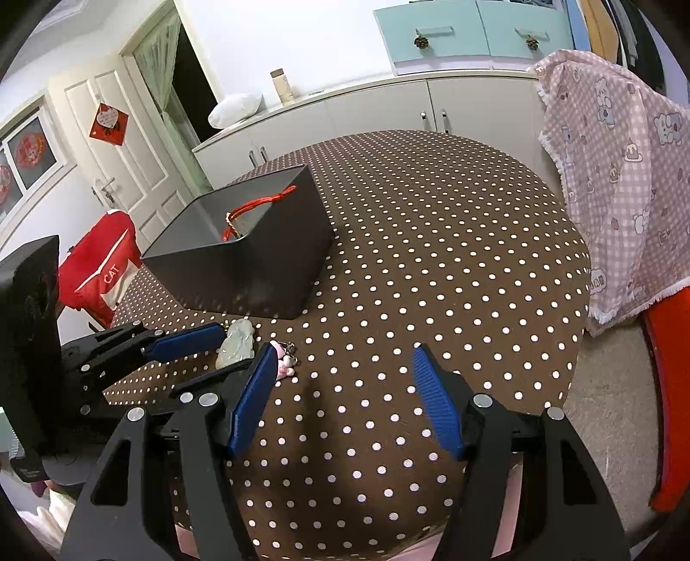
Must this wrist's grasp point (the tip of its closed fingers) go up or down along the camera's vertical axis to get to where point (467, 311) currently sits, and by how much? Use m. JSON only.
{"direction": "up", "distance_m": 0.020}

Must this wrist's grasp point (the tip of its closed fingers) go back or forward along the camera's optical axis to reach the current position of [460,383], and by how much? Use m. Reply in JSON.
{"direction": "back", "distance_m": 0.045}

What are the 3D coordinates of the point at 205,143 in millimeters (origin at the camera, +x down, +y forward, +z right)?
(-697, 1081, -702)

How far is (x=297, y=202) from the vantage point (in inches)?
6.70

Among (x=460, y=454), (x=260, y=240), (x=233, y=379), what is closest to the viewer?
(x=460, y=454)

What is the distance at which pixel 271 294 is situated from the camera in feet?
0.518

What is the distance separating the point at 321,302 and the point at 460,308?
0.089m

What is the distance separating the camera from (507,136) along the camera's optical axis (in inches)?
27.41

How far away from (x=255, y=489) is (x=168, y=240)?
21.7 centimetres

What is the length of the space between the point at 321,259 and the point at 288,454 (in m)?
0.138

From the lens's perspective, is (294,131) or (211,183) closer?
(294,131)

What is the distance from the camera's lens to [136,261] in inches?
31.98

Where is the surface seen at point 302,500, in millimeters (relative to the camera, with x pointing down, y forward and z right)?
(102, 92, -19)

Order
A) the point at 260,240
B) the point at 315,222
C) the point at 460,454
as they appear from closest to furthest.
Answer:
1. the point at 460,454
2. the point at 260,240
3. the point at 315,222

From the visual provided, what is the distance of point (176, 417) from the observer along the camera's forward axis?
6.7 centimetres

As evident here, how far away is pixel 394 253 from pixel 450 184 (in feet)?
0.352

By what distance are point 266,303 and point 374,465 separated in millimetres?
115

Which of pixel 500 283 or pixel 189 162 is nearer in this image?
pixel 500 283

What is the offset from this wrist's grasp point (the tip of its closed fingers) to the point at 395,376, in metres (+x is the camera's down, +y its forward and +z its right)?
(0.011, -0.002, 0.025)

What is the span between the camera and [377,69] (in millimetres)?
998

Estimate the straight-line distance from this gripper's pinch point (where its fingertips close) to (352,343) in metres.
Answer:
0.019

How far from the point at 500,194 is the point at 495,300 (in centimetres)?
11.7

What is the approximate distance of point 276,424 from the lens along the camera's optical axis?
12.5 centimetres

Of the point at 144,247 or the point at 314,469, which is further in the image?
the point at 144,247

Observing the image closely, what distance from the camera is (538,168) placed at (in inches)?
28.71

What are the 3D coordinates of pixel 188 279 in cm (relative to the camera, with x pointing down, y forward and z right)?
(-0.1, 17.6, -11.7)

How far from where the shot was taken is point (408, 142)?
33.6cm
